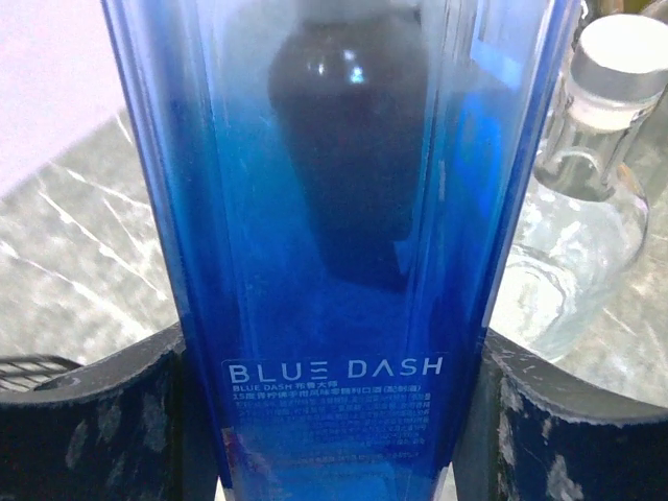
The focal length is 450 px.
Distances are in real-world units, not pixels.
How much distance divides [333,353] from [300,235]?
2.9 centimetres

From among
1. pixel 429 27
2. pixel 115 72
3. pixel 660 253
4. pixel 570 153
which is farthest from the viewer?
pixel 115 72

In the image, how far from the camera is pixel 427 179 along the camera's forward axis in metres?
0.081

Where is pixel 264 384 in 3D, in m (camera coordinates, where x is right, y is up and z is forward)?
(-0.012, -0.023, 0.078)

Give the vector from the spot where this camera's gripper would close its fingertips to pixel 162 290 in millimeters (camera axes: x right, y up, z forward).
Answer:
(-154, -17, 257)

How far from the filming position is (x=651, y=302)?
32.9 cm

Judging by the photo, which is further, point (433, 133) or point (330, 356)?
point (330, 356)

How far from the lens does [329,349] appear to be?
97mm

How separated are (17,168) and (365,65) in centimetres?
56.1

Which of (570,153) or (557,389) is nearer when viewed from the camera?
(557,389)

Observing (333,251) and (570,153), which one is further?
(570,153)

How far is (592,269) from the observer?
0.716ft

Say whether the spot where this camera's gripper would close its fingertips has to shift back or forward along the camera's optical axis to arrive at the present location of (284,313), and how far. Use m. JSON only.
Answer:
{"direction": "back", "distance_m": 0.056}

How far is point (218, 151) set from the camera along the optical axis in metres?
0.077

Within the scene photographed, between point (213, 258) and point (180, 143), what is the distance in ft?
0.072

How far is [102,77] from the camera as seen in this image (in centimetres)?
53.0

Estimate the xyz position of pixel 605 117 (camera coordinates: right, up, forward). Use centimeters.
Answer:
(10.0, 4.9, 15.9)

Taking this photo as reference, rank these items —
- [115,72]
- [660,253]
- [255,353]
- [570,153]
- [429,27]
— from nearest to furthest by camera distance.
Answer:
[429,27]
[255,353]
[570,153]
[660,253]
[115,72]

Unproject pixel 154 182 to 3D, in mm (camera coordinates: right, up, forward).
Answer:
(-31, 12, 80)

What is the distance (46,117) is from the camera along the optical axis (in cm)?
50.6

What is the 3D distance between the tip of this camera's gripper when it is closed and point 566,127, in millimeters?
116

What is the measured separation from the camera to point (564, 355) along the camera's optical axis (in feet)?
1.020

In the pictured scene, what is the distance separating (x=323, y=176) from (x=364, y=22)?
0.025 meters

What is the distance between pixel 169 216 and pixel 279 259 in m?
0.021

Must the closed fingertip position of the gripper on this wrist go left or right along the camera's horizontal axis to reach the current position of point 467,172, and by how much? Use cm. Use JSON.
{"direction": "right", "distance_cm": 2.1}

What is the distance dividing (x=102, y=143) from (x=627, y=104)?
53.2cm

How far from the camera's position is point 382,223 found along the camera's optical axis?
8.4 centimetres
